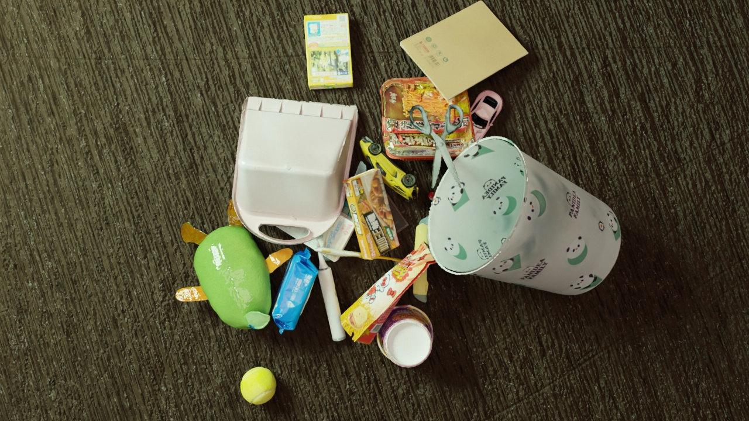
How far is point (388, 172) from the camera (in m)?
0.994
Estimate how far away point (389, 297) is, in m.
0.934
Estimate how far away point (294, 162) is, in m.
0.934
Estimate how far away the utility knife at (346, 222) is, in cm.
101.7
